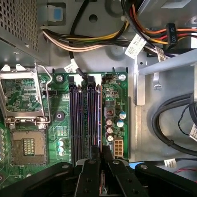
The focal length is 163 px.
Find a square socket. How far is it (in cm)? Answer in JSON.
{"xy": [29, 148], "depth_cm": 19.2}
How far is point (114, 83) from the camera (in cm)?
18.8
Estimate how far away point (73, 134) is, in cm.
18.6
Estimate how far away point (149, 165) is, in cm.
10.5
